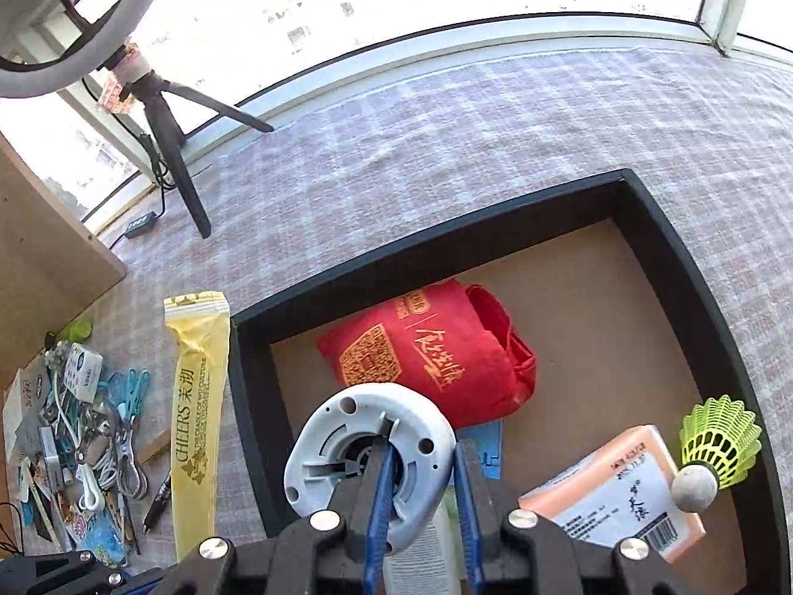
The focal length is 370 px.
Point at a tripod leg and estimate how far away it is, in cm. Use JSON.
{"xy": [165, 130], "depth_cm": 24.0}
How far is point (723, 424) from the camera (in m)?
0.162
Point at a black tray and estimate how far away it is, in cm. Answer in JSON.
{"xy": [481, 237], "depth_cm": 24.2}
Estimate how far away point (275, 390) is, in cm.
26.2
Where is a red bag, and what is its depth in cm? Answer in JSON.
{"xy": [444, 340], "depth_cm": 20.6}
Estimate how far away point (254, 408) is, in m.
0.228
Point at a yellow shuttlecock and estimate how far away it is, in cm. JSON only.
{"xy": [719, 433], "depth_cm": 16.0}
